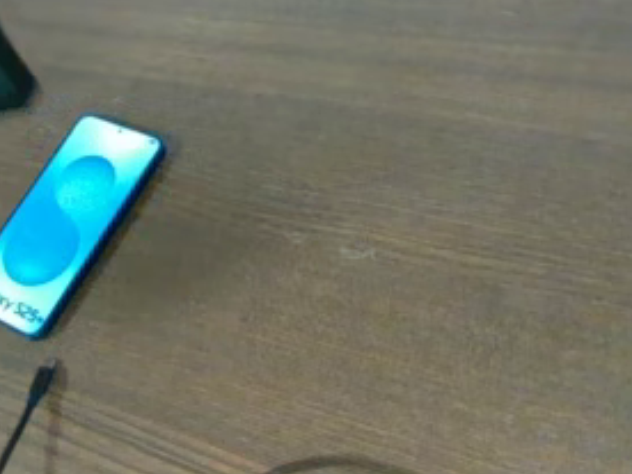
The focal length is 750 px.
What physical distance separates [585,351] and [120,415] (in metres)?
0.26

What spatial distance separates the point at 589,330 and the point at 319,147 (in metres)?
0.20

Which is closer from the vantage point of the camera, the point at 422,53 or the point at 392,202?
the point at 392,202

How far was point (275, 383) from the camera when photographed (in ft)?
1.36

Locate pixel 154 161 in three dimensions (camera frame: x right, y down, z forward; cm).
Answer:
(-11.0, -5.1, 49.7)

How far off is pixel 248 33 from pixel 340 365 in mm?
265

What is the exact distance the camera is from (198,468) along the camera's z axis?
398 millimetres

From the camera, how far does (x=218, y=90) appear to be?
0.53 metres

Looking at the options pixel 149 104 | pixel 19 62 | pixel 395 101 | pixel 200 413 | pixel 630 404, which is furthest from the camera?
pixel 149 104

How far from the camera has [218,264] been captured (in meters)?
0.46

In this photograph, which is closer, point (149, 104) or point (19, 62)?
point (19, 62)

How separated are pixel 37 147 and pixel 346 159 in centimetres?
22.7

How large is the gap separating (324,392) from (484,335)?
0.303 ft

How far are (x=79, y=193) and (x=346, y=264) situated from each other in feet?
0.62

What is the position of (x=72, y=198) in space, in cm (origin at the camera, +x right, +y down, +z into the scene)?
(-16.5, -2.6, 49.0)

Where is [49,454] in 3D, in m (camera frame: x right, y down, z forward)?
(-0.156, 0.127, 0.414)

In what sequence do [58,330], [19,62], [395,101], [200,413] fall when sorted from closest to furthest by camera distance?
[19,62]
[200,413]
[58,330]
[395,101]

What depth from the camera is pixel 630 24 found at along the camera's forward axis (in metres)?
0.50

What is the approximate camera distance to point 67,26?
58.6cm

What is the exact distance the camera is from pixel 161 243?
47.3 cm

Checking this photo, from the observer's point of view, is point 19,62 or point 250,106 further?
point 250,106

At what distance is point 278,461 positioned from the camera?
1.293ft

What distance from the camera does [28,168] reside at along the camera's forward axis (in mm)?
520
